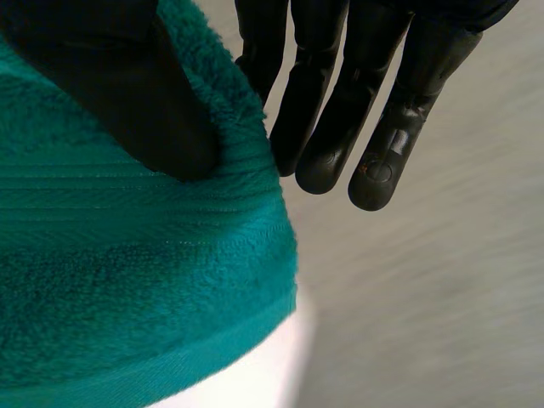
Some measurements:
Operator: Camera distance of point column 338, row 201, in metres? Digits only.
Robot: 0.60
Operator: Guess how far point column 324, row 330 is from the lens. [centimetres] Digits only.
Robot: 67
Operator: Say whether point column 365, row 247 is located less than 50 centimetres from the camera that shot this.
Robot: no
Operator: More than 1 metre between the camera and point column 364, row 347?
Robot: no
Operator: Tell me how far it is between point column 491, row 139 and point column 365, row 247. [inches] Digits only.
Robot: 10
